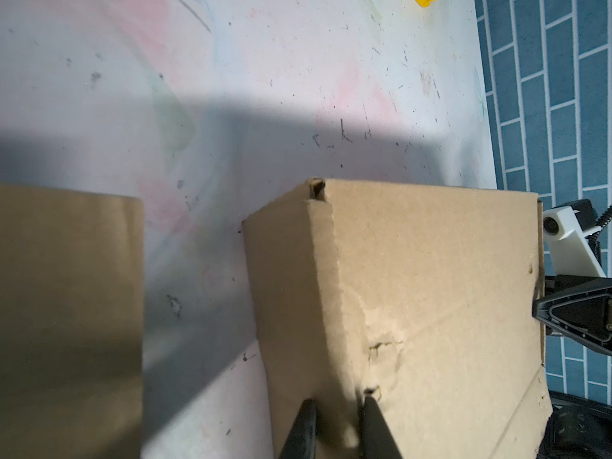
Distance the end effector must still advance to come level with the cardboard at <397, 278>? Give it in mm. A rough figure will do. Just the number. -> 34
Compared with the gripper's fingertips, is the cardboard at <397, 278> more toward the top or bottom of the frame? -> top
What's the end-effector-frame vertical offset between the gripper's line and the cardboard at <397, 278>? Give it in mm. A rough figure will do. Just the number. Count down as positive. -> -30
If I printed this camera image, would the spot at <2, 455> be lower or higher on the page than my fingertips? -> lower
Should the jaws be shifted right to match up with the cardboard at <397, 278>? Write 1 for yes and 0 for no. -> 1
